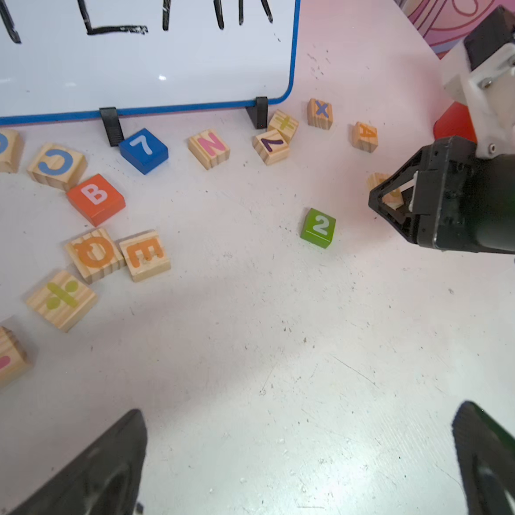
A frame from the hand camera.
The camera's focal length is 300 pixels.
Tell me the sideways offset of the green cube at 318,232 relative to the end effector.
3.1 centimetres to the right.

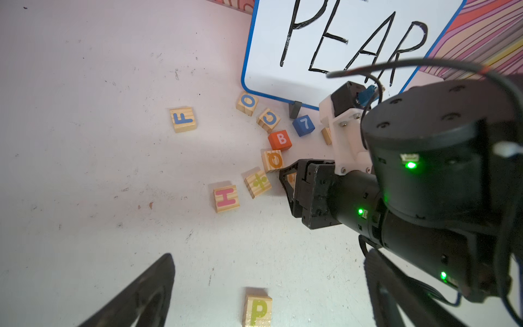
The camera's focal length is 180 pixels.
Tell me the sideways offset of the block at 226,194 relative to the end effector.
4.7 centimetres to the left.

